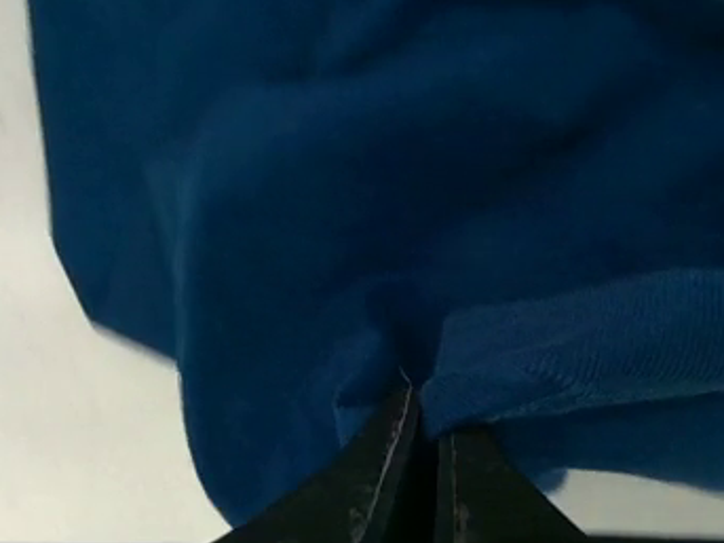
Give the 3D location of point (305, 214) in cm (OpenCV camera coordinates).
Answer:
(-1.2, -1.2, 18.4)

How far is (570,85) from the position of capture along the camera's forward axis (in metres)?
0.170

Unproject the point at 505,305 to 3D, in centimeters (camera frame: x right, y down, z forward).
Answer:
(3.1, 0.7, 17.5)

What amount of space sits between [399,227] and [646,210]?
0.178ft

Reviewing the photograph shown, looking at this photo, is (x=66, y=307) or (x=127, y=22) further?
(x=66, y=307)

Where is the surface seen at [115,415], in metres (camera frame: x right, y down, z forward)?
(-0.072, 0.042, 0.250)

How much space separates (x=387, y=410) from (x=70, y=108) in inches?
5.58

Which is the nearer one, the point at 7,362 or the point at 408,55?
the point at 408,55

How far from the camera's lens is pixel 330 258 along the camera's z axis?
7.39 inches

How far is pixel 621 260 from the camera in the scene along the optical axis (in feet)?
0.585

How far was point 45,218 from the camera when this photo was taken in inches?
9.93

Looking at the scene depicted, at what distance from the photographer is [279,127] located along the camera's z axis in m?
0.184

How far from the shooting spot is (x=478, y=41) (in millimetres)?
175

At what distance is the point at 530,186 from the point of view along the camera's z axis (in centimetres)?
18.1

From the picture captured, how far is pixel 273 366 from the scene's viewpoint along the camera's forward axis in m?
0.196

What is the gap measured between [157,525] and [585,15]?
184 mm

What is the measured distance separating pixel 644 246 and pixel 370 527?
0.372 ft

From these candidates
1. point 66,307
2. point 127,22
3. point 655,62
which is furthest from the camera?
point 66,307

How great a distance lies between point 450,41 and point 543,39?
2.0 centimetres

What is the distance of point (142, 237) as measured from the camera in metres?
0.226

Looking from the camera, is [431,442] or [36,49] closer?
[431,442]

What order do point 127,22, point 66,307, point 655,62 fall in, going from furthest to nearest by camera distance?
point 66,307
point 127,22
point 655,62

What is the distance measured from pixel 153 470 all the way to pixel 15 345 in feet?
0.181
